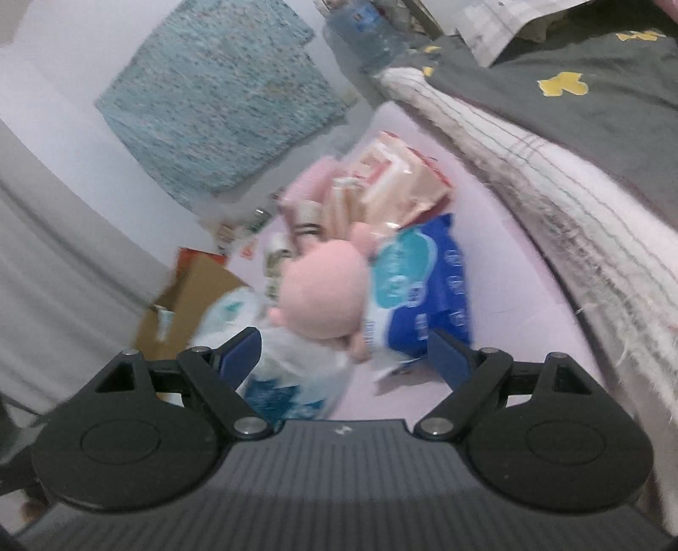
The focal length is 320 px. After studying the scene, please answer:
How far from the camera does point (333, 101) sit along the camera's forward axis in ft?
5.456

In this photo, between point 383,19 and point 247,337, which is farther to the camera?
point 383,19

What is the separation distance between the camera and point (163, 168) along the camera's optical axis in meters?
1.670

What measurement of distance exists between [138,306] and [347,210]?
66.29 inches

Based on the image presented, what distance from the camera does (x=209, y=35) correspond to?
128.2cm

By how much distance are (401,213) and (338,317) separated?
0.125 meters

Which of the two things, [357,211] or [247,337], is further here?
[357,211]

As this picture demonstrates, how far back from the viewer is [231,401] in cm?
6.8

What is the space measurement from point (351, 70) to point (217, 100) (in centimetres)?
77.9

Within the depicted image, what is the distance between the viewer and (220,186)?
5.999 feet

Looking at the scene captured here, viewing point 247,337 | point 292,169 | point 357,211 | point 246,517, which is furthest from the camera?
point 292,169

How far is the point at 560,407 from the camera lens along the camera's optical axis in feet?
0.182

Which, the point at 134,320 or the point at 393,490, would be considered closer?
the point at 393,490

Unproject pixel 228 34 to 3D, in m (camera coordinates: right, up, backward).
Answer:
(-0.652, 1.336, -1.302)

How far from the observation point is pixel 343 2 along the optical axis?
1.207 metres

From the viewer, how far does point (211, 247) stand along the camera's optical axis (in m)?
2.042

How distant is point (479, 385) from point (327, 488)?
50 mm

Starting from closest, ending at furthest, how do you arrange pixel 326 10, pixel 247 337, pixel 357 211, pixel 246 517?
pixel 246 517 → pixel 247 337 → pixel 357 211 → pixel 326 10

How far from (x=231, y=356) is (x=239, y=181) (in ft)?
6.348

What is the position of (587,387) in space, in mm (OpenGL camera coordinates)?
(67, -32, -64)

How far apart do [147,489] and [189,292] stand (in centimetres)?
47.1

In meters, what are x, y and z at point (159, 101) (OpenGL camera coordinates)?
(-1.097, 1.019, -1.437)

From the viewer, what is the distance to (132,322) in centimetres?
154.3
